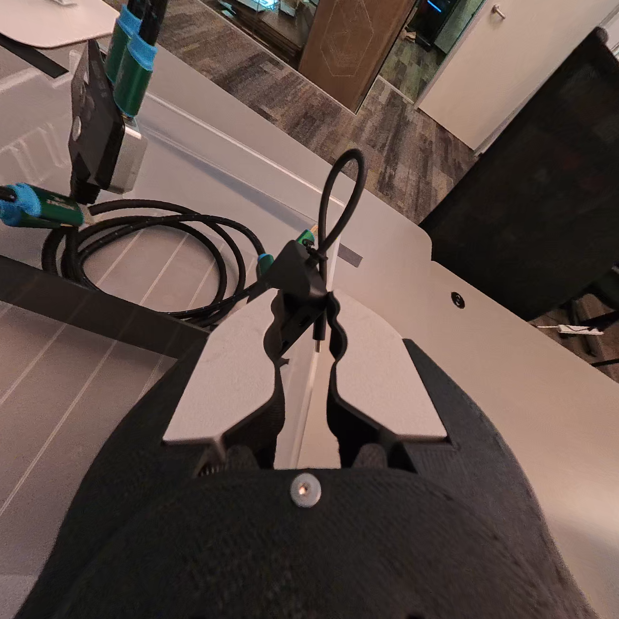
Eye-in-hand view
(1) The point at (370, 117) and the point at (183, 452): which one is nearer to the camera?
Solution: The point at (183, 452)
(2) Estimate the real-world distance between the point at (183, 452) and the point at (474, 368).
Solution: Around 459 millimetres
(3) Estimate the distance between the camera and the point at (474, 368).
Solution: Around 411 millimetres
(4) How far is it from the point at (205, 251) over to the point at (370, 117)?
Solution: Around 2812 millimetres
